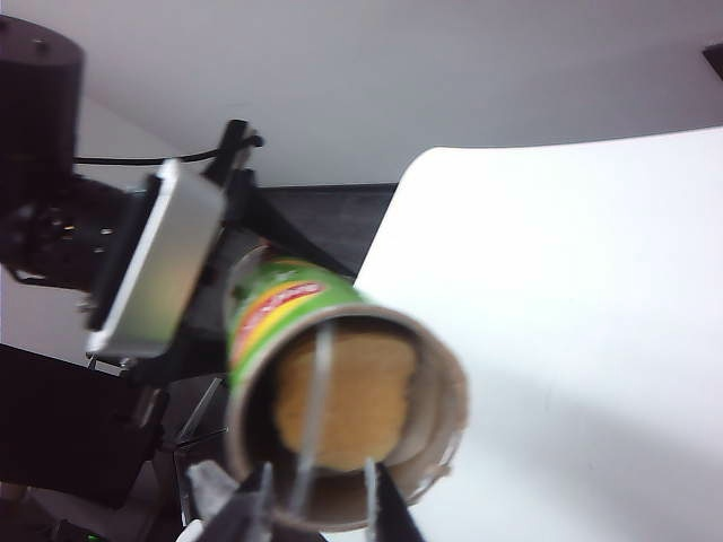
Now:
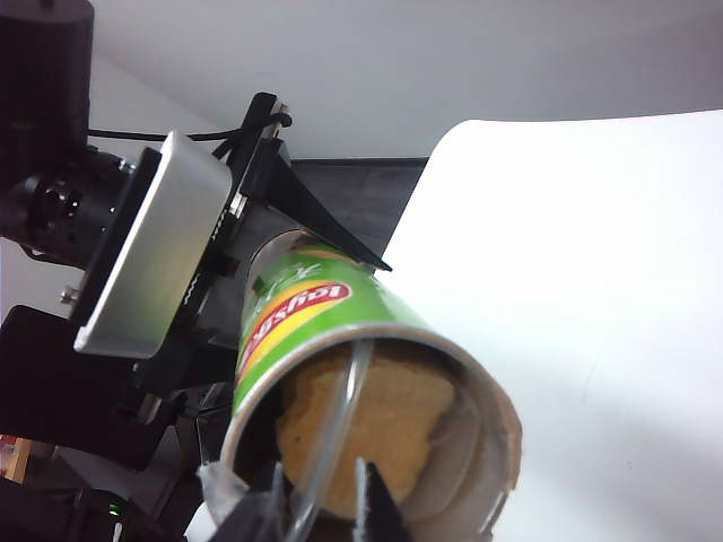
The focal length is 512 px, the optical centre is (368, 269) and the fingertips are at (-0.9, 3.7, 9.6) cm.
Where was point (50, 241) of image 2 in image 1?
[43, 263]
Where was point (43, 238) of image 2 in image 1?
[36, 262]
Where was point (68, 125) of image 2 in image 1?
[59, 156]
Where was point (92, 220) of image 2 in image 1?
[85, 241]
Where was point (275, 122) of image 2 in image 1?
[247, 146]
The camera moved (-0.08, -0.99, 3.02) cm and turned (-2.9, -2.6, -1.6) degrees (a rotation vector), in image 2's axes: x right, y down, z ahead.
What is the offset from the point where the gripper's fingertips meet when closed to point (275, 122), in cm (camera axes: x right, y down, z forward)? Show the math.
Match in image 1: (247, 146)
Lens distortion: small
Corrected for the turn = (247, 146) rotated by (2.9, 2.6, 1.6) degrees = (274, 117)
Shift in y = 117 - 122 = -5 px, too small to triangulate
Estimated depth ≈ 25.2 cm
Right of the camera = (x - centre x) · depth / focal length = (275 - 368) · 25.2 / 512 = -4.6 cm
Down from the camera = (y - centre y) · depth / focal length = (122 - 269) · 25.2 / 512 = -7.2 cm
From the fingertips = (right, down, depth) - fingertips = (-4.6, -7.2, 25.2) - (-0.9, 3.7, 9.6) = (-3.7, -10.9, 15.6) cm
Between the fingers? no
